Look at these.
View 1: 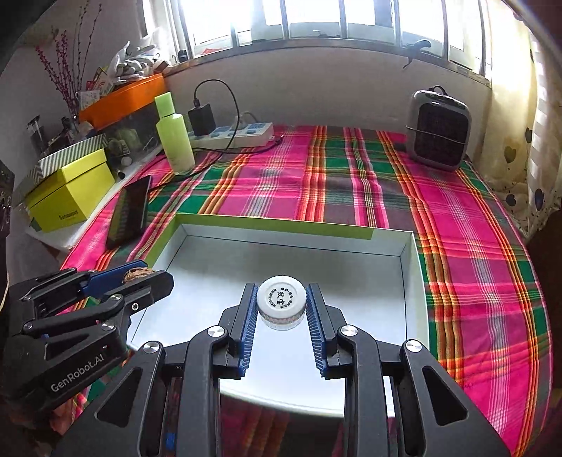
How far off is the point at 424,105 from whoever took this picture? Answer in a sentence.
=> The point at 424,105 sits 0.236 meters from the camera.
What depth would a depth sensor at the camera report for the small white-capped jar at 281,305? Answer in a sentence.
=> The photo places the small white-capped jar at 281,305 at a depth of 0.107 meters.
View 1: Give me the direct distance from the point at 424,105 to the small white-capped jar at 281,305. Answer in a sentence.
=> The real-world distance between the point at 424,105 and the small white-capped jar at 281,305 is approximately 0.355 meters.
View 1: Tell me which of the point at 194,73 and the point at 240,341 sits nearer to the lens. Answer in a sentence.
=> Checking the point at 194,73 against the point at 240,341, the one with less depth is the point at 240,341.
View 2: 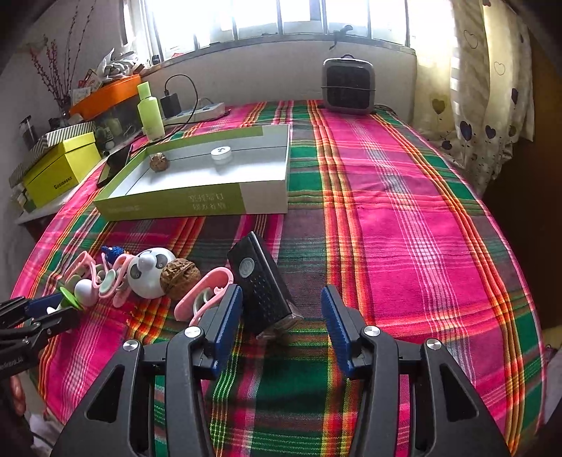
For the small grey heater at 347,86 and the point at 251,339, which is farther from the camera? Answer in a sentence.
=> Of the small grey heater at 347,86 and the point at 251,339, the one sitting further away is the small grey heater at 347,86.
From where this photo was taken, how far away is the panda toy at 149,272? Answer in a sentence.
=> From the viewpoint of this photo, the panda toy at 149,272 is 0.140 meters away.
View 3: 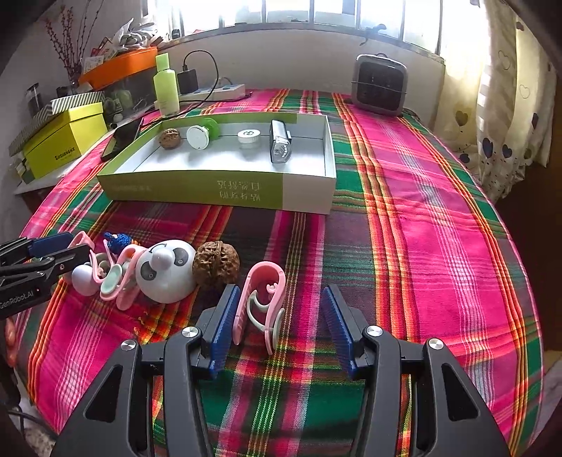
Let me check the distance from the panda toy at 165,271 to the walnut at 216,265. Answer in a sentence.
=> The estimated distance from the walnut at 216,265 to the panda toy at 165,271 is 0.034 meters.
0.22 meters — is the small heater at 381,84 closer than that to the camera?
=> No.
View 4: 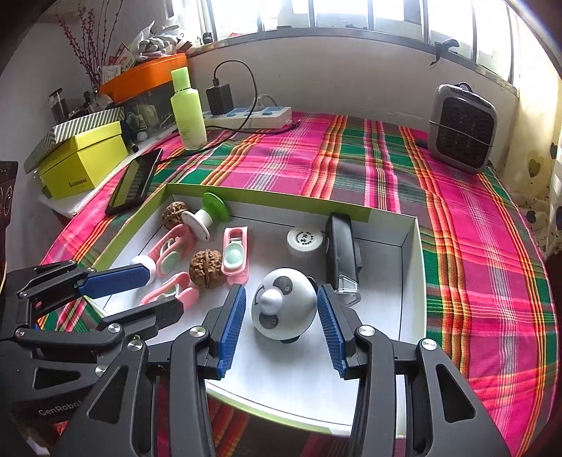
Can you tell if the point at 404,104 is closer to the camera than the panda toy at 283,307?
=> No.
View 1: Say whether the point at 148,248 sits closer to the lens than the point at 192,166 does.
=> Yes.
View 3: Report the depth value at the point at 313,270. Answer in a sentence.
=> The depth of the point at 313,270 is 0.139 meters.
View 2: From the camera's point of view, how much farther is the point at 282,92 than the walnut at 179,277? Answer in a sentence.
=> The front-to-back separation from the walnut at 179,277 back to the point at 282,92 is 0.445 meters.
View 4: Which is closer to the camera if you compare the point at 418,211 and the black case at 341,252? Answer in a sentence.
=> In the comparison between the point at 418,211 and the black case at 341,252, the closer to the camera is the black case at 341,252.
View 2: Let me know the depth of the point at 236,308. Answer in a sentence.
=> In camera coordinates, the point at 236,308 has a depth of 0.102 meters.
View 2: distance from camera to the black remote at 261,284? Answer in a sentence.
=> The black remote at 261,284 has a depth from the camera of 0.119 meters.
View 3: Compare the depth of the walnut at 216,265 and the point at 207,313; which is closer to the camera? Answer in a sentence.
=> Between the walnut at 216,265 and the point at 207,313, the one more in the foreground is the point at 207,313.
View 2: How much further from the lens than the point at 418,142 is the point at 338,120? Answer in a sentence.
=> The range offset of the point at 338,120 beyond the point at 418,142 is 0.075 meters.
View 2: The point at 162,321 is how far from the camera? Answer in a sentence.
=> Seen from the camera, the point at 162,321 lies at a depth of 0.131 meters.
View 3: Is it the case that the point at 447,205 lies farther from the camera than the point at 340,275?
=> Yes.
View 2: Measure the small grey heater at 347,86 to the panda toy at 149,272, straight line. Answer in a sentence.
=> Taking depth into account, the small grey heater at 347,86 and the panda toy at 149,272 are 0.479 meters apart.
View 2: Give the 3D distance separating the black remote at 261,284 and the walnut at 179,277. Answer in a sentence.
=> The estimated distance from the walnut at 179,277 to the black remote at 261,284 is 0.058 meters.
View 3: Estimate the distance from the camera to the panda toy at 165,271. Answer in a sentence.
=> Relative to the camera, the panda toy at 165,271 sits at a depth of 0.116 meters.
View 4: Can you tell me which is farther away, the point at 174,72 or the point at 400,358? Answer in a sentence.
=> Comparing the point at 400,358 and the point at 174,72, the more distant object is the point at 174,72.
